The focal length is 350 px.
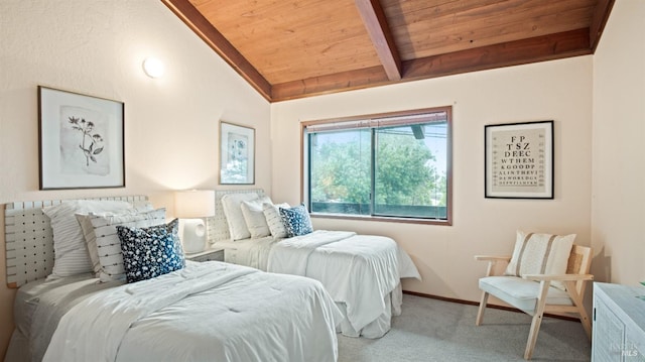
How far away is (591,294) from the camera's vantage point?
9.82 ft

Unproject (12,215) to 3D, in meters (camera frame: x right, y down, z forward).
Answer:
(-1.99, 0.22, 2.23)

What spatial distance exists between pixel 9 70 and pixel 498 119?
3925mm

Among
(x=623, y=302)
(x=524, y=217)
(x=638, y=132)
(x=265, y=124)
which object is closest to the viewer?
(x=623, y=302)

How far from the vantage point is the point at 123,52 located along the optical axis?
2945 millimetres

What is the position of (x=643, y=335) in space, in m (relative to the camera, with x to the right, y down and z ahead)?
(1.09, 0.52, 1.18)

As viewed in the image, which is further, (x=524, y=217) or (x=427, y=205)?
(x=427, y=205)

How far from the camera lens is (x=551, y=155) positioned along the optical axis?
3191 mm

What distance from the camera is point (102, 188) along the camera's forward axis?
2771 mm

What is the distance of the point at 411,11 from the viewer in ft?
10.4

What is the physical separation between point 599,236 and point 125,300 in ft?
11.4

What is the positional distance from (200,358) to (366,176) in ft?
10.6

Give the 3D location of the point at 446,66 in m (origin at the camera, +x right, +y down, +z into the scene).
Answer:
(1.30, -1.20, 3.63)

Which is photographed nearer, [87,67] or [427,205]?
[87,67]

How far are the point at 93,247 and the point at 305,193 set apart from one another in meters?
2.71

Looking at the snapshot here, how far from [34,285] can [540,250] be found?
12.3 ft

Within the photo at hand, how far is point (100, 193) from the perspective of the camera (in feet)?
9.04

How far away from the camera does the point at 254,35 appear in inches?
151

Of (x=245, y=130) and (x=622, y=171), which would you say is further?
(x=245, y=130)

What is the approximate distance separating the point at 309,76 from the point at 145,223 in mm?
2788

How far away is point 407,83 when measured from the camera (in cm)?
389

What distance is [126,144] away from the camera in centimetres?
296

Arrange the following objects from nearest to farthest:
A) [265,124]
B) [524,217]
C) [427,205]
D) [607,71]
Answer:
[607,71] < [524,217] < [427,205] < [265,124]
